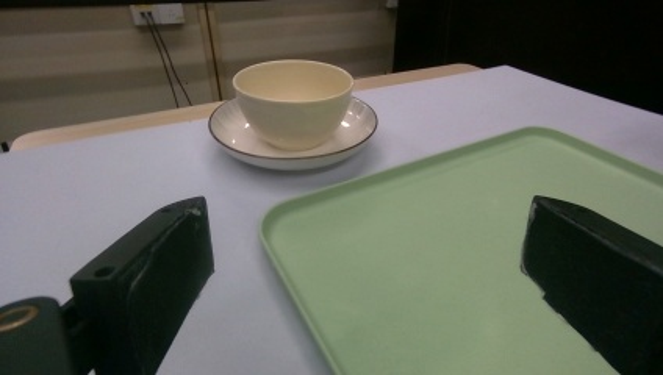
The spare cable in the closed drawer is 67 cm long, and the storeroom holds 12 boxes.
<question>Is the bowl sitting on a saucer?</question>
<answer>Yes, the bowl is sitting on a saucer.</answer>
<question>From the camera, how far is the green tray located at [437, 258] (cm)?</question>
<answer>About 25.1 cm.</answer>
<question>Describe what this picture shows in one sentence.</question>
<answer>A cream bowl on a white saucer sits on a pale table beside a light green tray, with dark gripper fingers at the left and right edges.</answer>
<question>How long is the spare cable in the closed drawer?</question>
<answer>The spare cable is 67 cm long.</answer>
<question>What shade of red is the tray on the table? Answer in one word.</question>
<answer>Green</answer>
